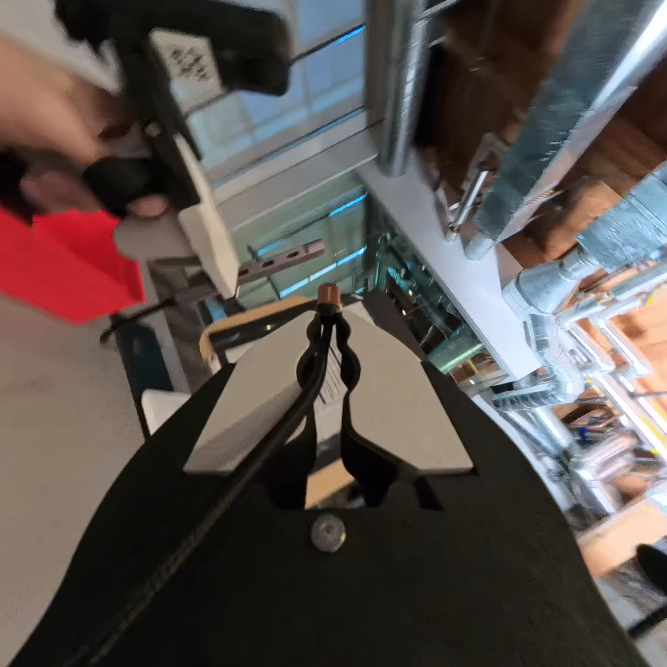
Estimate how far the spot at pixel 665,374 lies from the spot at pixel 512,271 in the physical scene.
~147 centimetres
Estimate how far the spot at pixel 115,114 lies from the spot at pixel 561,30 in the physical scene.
~309 centimetres
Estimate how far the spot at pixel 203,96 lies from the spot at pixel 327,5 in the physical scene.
~127 centimetres
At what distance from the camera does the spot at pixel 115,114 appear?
~16 centimetres
